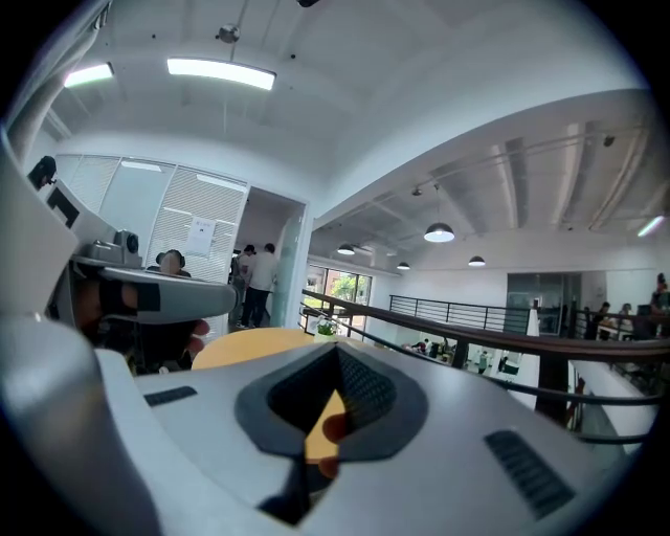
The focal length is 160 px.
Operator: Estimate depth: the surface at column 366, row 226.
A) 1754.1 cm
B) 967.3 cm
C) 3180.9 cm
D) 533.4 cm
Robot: D
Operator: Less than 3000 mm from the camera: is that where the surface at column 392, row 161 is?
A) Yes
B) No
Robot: A
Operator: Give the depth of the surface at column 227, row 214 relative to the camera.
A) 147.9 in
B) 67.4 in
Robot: B
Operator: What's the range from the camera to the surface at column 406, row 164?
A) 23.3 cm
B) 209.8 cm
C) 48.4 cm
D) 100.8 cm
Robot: D
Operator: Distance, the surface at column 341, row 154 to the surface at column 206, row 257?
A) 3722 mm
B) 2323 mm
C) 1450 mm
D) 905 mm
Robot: B
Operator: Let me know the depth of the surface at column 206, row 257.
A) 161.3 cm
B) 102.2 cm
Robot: A
